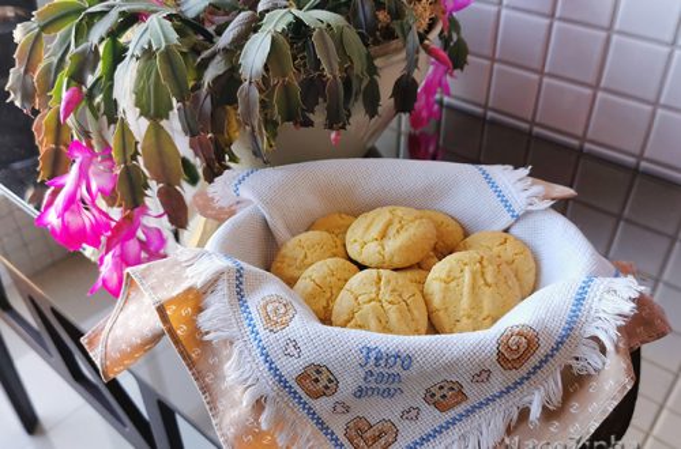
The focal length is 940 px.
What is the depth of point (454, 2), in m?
0.745
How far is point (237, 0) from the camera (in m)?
0.629
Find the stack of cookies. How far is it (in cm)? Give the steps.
Position in the image: (405, 271)
Edges: (274, 263), (533, 279)
Size in the image = √((533 − 274)² + (279 − 263)²) = 259 px
Real size ≈ 15.5 cm
Distance from the camera = focal length × real size / size in the image = 940 × 15.5 / 259 = 56.3 cm
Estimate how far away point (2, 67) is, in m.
0.903
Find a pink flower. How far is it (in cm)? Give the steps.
Position in the image: (79, 199)
Edges: (67, 246), (93, 150)
Size in the image = √((93 − 67)² + (246 − 150)²) = 99 px
Real size ≈ 7.0 cm
Distance from the camera = focal length × real size / size in the image = 940 × 7.0 / 99 = 66.5 cm
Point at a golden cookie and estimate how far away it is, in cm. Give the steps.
Position in the image: (469, 291)
Edges: (426, 305), (514, 278)
Size in the image = √((514 − 426)² + (305 − 278)²) = 92 px
Real size ≈ 5.3 cm
Distance from the camera = focal length × real size / size in the image = 940 × 5.3 / 92 = 54.2 cm
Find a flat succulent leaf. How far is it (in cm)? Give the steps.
Position in the image: (161, 155)
Edges: (150, 121), (172, 184)
Size in the image = √((172 − 150)² + (184 − 121)²) = 67 px
Real size ≈ 4.1 cm
Distance from the camera = focal length × real size / size in the image = 940 × 4.1 / 67 = 57.5 cm
